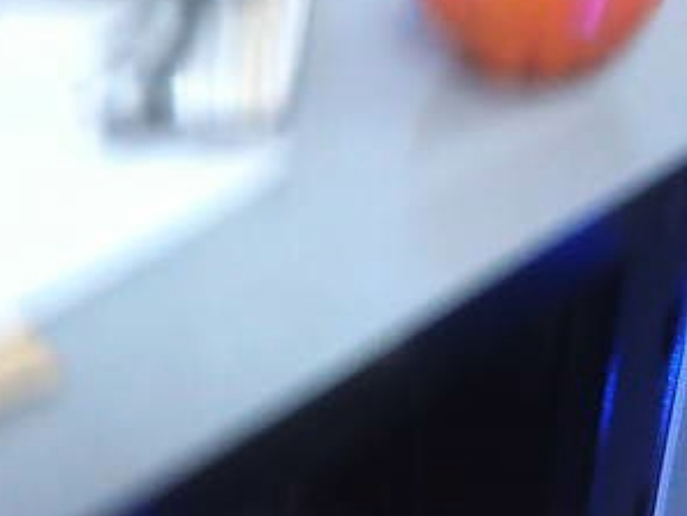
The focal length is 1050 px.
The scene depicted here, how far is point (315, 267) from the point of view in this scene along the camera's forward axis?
21.8 centimetres

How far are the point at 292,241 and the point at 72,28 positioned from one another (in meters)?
0.132

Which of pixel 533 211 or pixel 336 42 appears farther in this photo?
pixel 336 42

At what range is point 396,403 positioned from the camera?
21.5cm

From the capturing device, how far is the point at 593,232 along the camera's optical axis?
246mm

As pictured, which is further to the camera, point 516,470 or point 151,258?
point 516,470

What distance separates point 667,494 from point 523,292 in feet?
0.536

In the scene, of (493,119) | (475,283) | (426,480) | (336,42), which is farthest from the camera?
(426,480)

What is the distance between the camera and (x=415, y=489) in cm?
39.8

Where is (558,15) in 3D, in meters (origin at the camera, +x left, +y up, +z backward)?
(-0.055, 0.062, -0.265)

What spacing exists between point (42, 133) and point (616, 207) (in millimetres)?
141

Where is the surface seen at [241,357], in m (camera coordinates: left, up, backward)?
(0.019, -0.018, -0.195)

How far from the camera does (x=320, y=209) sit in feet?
0.777

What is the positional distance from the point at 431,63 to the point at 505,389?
107mm

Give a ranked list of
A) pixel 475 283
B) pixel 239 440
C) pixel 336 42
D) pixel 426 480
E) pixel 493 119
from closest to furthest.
pixel 239 440
pixel 475 283
pixel 493 119
pixel 336 42
pixel 426 480

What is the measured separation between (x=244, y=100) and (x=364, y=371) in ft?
0.310

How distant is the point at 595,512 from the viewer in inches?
13.32

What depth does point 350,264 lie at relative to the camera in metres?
0.219

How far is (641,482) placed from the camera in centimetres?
35.0

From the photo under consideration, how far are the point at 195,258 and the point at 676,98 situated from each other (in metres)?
0.147

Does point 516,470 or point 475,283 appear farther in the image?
point 516,470

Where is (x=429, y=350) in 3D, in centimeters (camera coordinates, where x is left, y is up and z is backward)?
(-1.8, -1.9, -21.4)

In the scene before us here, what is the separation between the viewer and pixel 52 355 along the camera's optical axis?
0.193m
